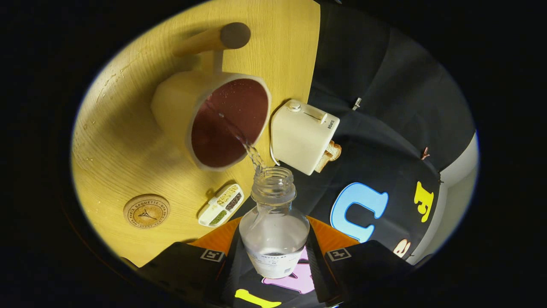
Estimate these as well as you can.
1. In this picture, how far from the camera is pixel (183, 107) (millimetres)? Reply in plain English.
The depth of pixel (183, 107) is 54 mm.
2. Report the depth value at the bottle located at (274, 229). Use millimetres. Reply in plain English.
The bottle located at (274, 229) appears at a camera distance of 96 mm.
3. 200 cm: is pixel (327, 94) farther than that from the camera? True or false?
False.
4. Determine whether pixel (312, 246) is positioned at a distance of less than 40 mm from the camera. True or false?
False.
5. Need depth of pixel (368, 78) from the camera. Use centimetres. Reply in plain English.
In camera coordinates, pixel (368, 78) has a depth of 60.9 cm.
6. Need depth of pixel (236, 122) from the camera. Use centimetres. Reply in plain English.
From where the picture was taken, pixel (236, 122) is about 12.1 cm away.
